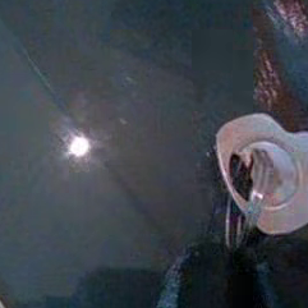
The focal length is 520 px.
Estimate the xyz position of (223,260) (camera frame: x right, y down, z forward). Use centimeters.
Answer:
(1.2, 1.8, 8.5)

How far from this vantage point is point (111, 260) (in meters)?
0.104

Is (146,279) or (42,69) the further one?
(42,69)

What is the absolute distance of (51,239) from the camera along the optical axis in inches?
4.06

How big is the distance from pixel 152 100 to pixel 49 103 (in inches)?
0.98

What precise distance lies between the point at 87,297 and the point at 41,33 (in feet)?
0.220

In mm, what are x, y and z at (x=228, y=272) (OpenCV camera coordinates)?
(12, 19, 81)

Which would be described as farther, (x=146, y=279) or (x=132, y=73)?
(x=132, y=73)

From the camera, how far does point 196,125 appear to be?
0.418ft

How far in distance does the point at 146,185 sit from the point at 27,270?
0.106 ft

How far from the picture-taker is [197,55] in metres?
0.135

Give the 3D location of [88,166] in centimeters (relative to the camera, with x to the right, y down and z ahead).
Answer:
(-1.4, 0.3, 11.3)

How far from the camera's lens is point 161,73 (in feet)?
0.430

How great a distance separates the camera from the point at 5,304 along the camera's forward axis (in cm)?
9.6

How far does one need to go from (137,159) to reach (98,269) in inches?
1.14

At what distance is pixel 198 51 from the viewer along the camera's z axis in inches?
5.32

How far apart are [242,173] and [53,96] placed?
0.047 meters

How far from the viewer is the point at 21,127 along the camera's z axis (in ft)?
0.376

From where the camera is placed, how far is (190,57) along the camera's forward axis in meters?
0.134

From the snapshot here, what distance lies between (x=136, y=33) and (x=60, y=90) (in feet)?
0.080
